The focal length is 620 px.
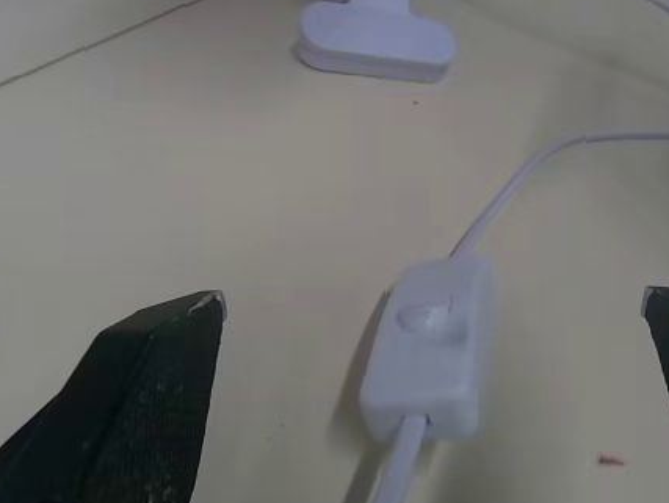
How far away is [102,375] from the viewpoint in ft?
0.236

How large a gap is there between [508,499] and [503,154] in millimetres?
146

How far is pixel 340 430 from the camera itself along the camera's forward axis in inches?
5.85

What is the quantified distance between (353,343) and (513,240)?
0.239ft

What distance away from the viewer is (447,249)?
0.645ft

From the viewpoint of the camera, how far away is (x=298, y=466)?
0.460ft

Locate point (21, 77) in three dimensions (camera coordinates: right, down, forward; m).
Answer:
(-0.112, -0.063, 0.230)

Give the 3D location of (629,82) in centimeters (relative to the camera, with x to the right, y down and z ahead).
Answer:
(15.8, -9.1, 32.0)

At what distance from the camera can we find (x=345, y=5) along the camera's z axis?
280mm

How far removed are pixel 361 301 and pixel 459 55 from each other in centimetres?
18.1

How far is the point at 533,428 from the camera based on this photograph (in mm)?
156

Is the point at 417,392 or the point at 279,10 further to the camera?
the point at 279,10

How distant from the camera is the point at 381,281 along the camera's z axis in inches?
7.25

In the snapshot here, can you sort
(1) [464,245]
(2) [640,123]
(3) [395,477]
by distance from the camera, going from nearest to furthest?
(3) [395,477], (1) [464,245], (2) [640,123]

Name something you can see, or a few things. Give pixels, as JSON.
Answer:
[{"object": "white cord", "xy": [636, 137]}]

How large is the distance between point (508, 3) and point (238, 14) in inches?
6.73

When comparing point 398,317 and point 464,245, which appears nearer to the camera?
point 398,317

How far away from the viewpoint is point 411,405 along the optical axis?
5.09 inches
